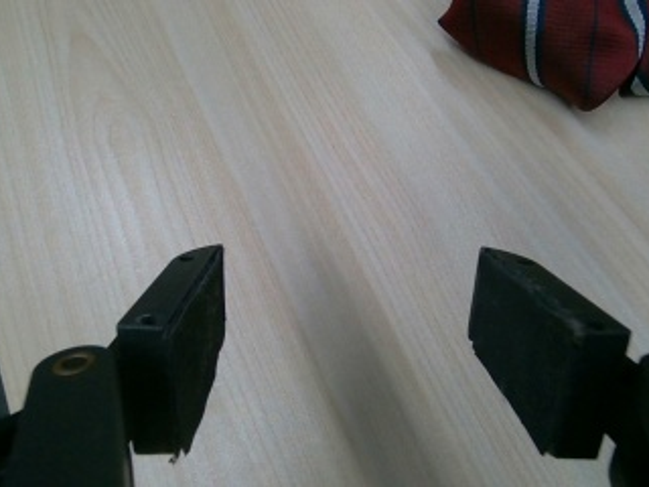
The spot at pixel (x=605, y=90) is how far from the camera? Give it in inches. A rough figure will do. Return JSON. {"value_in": 6}
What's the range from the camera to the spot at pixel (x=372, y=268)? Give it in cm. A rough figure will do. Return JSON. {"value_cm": 16}
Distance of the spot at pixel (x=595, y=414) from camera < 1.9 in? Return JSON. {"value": false}
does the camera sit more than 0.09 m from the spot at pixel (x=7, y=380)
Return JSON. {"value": true}
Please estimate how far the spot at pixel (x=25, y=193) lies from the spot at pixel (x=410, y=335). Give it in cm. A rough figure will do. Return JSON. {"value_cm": 16}
